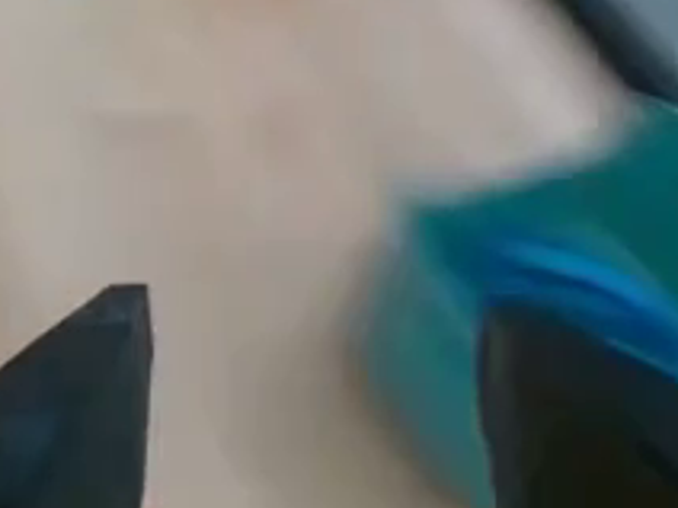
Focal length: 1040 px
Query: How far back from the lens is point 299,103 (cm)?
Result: It's 38.7 cm away.
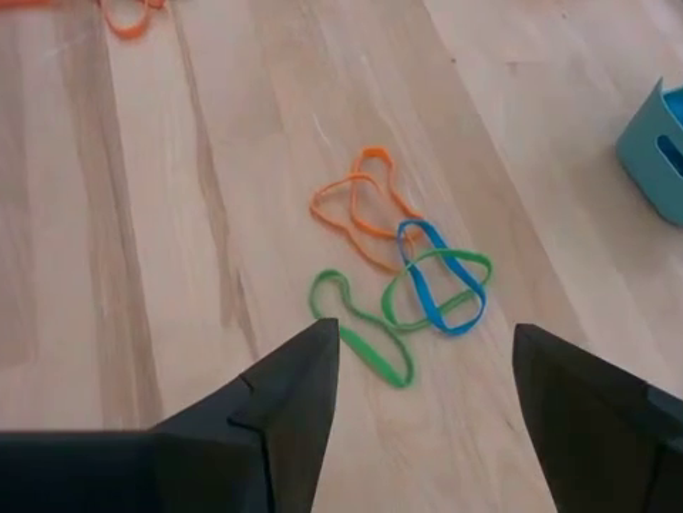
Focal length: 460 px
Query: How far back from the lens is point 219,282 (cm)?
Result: It's 24.9 cm away.
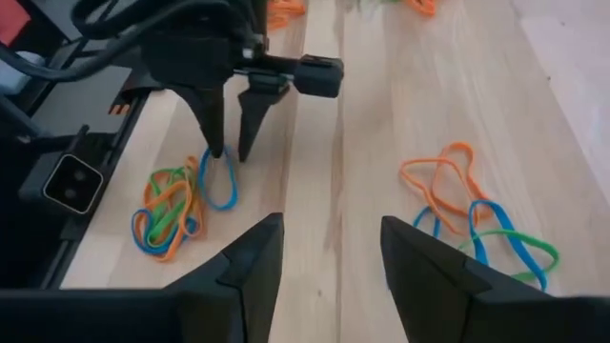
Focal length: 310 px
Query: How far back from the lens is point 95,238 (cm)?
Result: It's 27.1 cm away.
